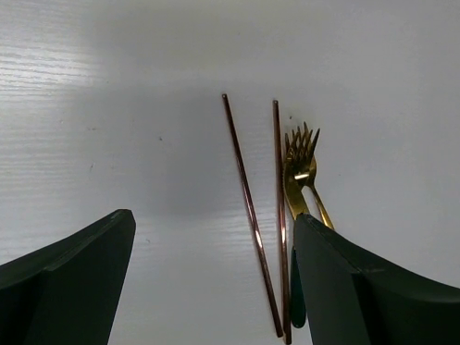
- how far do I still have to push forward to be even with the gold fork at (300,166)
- 11.0 cm.
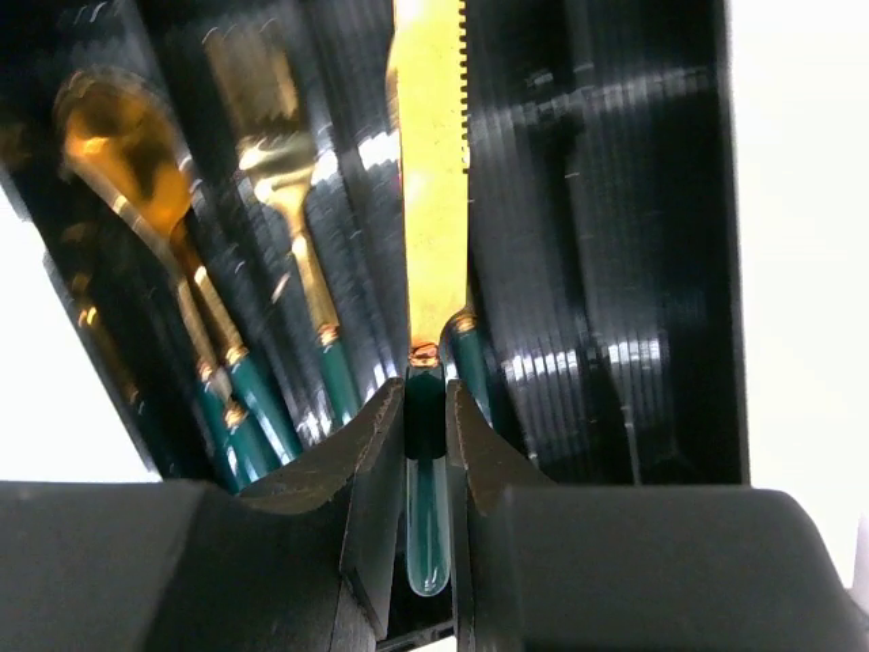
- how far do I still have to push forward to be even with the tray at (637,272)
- 8.7 cm.
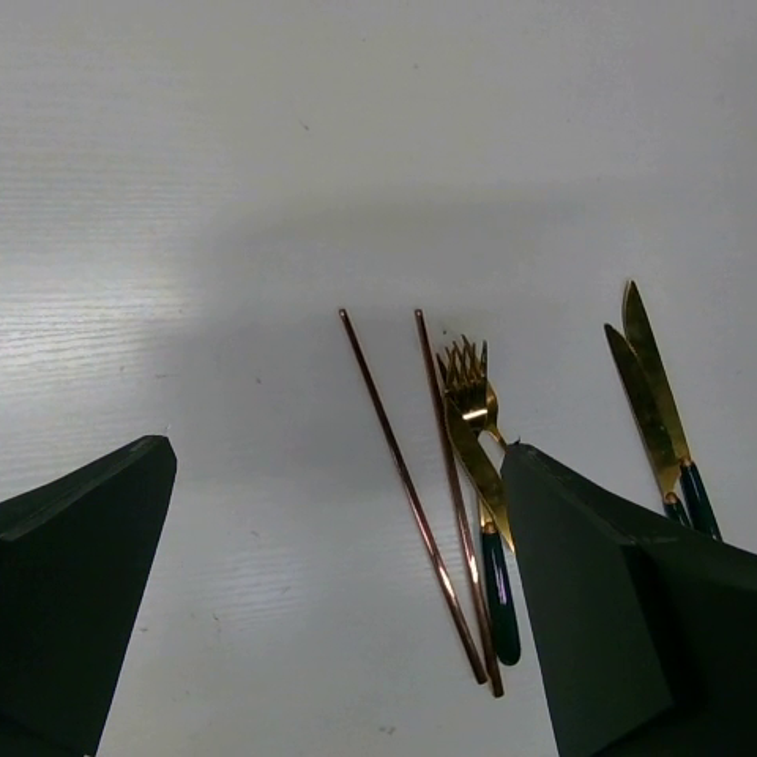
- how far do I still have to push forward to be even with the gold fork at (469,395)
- 12.3 cm.
